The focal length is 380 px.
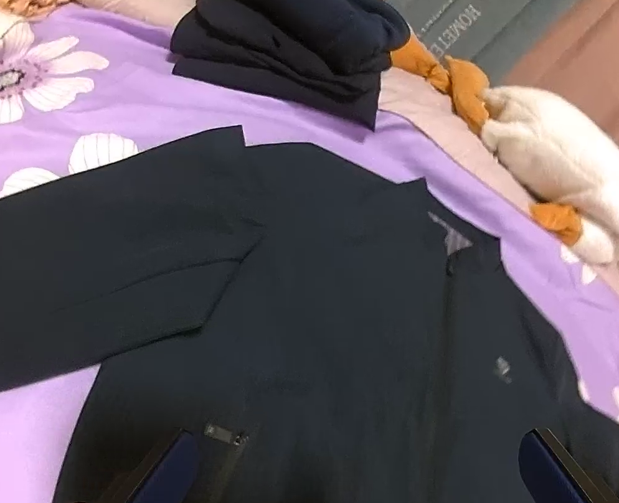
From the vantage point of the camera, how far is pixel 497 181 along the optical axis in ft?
1.942

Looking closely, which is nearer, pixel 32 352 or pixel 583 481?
pixel 583 481

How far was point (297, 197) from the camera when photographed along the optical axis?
1.239 feet

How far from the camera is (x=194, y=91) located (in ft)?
1.422

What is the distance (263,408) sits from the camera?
24.4 cm

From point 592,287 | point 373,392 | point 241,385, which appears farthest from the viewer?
point 592,287

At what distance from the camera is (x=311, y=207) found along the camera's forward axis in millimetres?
380

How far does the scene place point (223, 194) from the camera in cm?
31.7

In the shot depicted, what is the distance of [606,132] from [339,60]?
1.088 metres

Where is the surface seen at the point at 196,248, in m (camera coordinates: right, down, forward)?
(-0.083, -0.004, 0.276)

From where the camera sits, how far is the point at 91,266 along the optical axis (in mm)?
236

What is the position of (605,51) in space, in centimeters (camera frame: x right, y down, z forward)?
(86.7, -68.8, 81.7)

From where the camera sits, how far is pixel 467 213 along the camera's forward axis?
0.565 meters

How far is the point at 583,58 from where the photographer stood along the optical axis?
34.24 inches

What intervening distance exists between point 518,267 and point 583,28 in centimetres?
90.4

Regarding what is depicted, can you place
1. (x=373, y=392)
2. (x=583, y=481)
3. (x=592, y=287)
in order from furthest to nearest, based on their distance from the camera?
(x=592, y=287) > (x=373, y=392) > (x=583, y=481)

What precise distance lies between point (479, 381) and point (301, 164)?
29.7cm

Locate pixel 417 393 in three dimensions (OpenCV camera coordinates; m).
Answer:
(0.091, 0.119, 0.299)

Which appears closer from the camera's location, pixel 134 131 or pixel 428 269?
pixel 134 131

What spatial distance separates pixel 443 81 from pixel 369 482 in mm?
824

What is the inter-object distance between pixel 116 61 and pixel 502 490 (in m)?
0.666

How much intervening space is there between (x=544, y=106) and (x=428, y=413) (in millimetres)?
638

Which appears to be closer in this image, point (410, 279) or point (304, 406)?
point (304, 406)
